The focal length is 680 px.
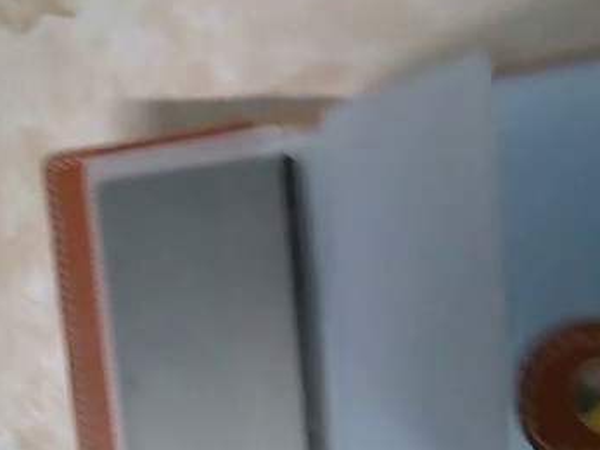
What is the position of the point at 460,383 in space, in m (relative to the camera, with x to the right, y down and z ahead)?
(0.026, 0.026, 0.108)

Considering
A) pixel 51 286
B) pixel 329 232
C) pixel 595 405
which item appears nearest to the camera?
pixel 595 405

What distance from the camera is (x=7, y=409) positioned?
0.252 m

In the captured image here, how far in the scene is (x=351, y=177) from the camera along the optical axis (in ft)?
0.426

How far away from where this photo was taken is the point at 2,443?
25.8 cm

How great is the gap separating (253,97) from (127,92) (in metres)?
0.048

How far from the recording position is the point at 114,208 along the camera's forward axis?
16.2cm

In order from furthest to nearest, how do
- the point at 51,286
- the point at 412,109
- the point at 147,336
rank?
the point at 51,286, the point at 147,336, the point at 412,109

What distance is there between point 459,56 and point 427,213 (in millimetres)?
34

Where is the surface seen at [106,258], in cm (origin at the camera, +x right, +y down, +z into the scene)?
(-4.6, 0.8, 16.3)

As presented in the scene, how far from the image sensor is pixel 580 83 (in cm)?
10.8

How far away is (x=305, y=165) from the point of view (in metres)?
0.144

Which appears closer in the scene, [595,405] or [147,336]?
[595,405]

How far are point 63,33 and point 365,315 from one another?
0.139 m

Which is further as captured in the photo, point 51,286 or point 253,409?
point 51,286

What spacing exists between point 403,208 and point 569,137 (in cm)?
2.8

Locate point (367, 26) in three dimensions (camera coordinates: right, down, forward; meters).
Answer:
(0.014, -0.039, 0.141)

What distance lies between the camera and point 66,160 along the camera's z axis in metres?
0.169

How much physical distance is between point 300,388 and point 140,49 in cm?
10.1

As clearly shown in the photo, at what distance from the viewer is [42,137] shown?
0.221 meters

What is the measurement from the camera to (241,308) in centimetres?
14.9

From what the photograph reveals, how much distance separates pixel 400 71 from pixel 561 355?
6.8 cm

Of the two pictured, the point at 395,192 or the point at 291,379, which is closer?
the point at 395,192
